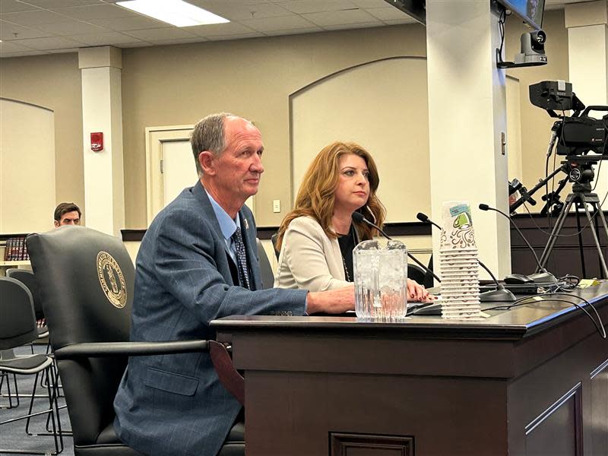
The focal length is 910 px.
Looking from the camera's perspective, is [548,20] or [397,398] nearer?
[397,398]

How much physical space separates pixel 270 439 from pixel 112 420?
2.41 feet

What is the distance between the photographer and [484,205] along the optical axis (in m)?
2.70

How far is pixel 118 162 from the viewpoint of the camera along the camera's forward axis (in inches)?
386

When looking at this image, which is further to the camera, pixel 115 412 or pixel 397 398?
pixel 115 412

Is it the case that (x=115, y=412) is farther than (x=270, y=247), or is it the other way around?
(x=270, y=247)

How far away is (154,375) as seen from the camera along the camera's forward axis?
2117 millimetres

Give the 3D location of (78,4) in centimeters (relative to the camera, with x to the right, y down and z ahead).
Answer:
(-195, -194, 790)

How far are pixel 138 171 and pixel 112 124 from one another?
1.89ft

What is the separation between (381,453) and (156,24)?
7789 mm

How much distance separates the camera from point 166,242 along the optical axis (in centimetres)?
216

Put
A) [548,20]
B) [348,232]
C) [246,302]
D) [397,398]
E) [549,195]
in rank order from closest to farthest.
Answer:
[397,398] → [246,302] → [348,232] → [549,195] → [548,20]

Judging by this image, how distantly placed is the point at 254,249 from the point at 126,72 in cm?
784

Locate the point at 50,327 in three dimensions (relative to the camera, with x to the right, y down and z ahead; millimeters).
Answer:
(-599, 236, 2156)

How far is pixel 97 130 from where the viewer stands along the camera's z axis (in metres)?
9.77

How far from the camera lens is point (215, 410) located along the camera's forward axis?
205 centimetres

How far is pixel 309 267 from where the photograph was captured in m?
2.86

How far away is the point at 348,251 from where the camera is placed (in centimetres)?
308

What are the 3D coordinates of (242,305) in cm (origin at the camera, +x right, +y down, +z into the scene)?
(-14, 17, 202)

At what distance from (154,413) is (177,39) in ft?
25.7

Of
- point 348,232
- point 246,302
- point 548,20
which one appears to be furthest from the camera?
point 548,20

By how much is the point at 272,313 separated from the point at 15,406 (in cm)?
422

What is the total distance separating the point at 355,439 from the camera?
60.5 inches
